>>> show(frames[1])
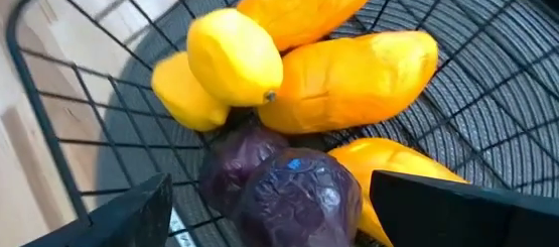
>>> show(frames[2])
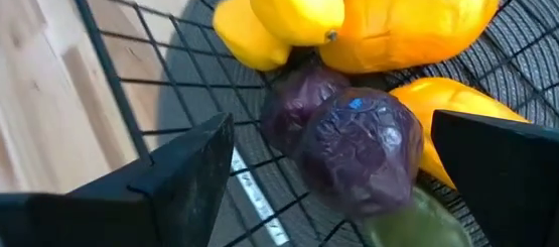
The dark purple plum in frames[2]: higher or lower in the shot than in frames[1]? higher
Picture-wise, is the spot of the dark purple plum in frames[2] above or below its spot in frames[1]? above
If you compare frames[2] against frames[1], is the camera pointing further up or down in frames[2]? down
